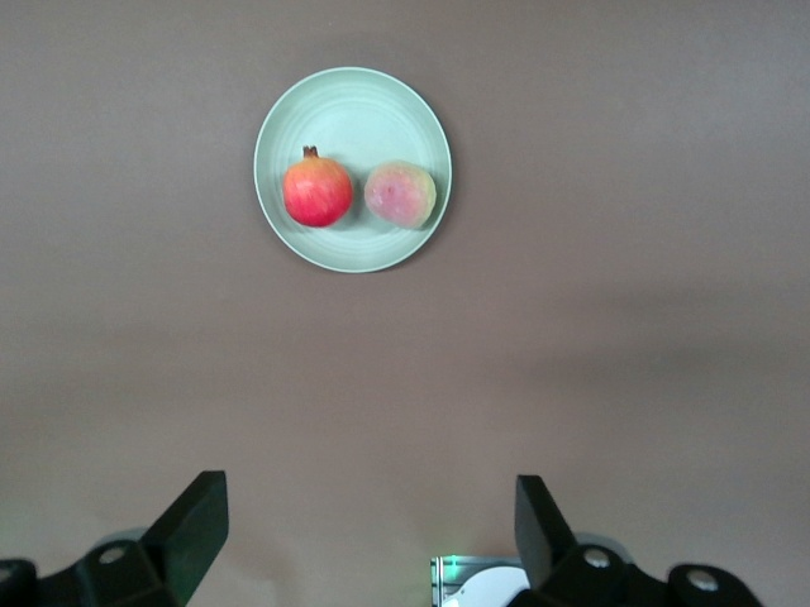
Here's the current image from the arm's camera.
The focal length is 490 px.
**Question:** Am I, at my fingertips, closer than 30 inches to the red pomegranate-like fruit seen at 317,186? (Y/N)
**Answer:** Y.

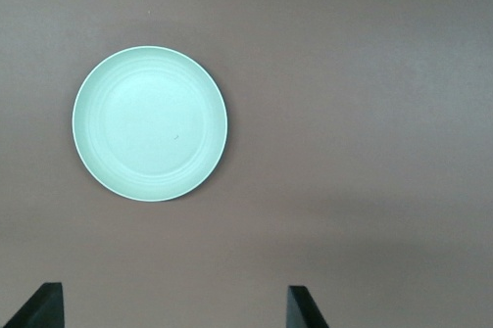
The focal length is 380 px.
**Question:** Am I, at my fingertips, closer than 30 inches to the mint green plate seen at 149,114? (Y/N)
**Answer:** Y.

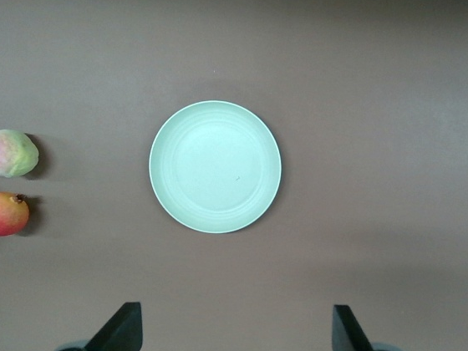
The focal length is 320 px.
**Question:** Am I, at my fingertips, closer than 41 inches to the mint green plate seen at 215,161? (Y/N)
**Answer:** Y.

